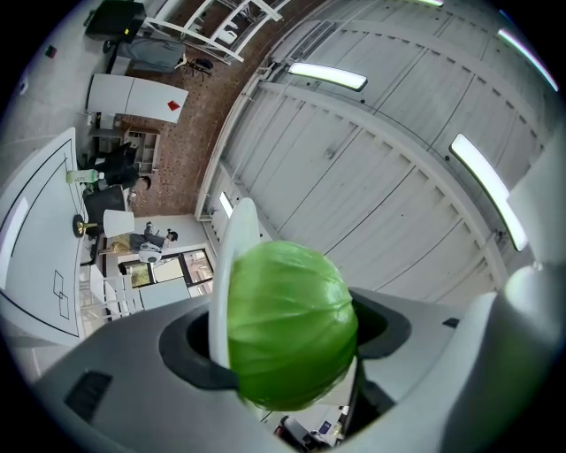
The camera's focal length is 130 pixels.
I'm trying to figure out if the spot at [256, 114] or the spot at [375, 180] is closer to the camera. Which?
The spot at [375, 180].

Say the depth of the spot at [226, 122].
2.21 m.

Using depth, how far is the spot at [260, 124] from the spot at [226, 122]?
0.74 m.

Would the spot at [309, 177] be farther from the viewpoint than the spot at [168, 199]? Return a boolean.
False

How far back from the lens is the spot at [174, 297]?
1.83 m.

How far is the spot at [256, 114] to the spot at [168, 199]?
3.00 m.

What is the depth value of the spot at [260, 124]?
2.18 m.

